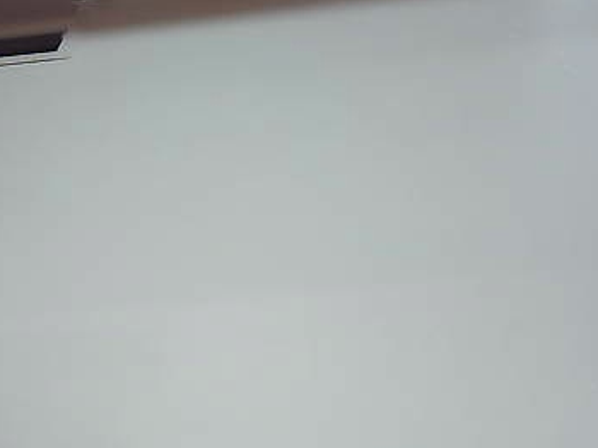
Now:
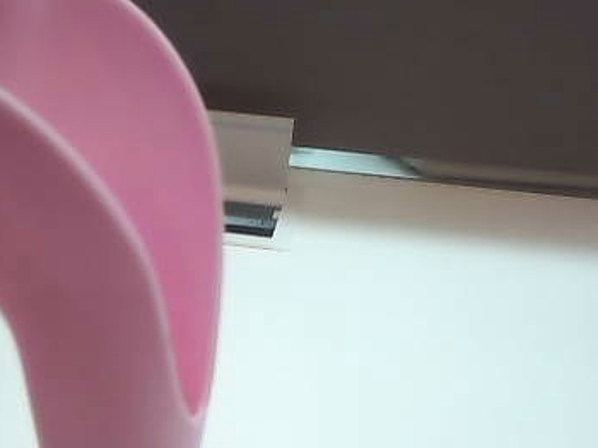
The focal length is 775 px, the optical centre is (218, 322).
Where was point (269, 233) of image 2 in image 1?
[52, 49]
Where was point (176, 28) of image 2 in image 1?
out of view
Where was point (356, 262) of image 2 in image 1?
[125, 55]
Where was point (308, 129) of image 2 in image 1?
out of view
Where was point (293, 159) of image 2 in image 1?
out of view
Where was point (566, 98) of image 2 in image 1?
out of view
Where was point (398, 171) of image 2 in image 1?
out of view
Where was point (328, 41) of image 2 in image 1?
out of view
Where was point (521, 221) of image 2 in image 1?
out of view
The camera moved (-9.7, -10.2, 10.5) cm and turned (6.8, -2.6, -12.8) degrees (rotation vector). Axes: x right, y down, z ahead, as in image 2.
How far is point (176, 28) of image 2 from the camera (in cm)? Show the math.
Same point in image 1: out of view, so can't triangulate
Depth ≈ 60.1 cm
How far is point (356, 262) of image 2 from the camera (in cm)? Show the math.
Same point in image 1: (125, 55)
Lens distortion: small
With the camera's turn undone = (125, 55) rotated by (-6.8, 2.6, 12.8) degrees = (212, 145)
Parallax in x = 212 - 356 = -144 px
Pixels from centre = 212 - 218 = -6 px
Depth = (focal length × move right - pixels from centre × move ahead) / parallax = (775 × (-9.7) - (-6) × 10.5) / (-144) = (-7517.5 - (-63)) / (-144) = -7454.5 / (-144) = 51.8 cm
